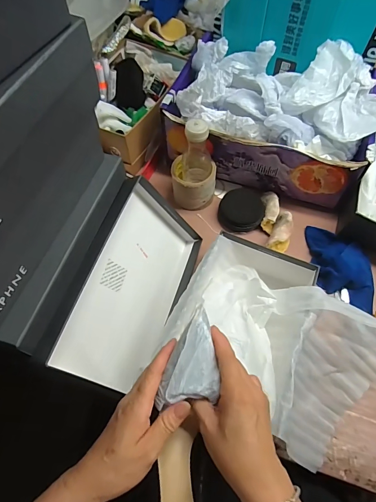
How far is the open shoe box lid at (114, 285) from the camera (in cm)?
51.5
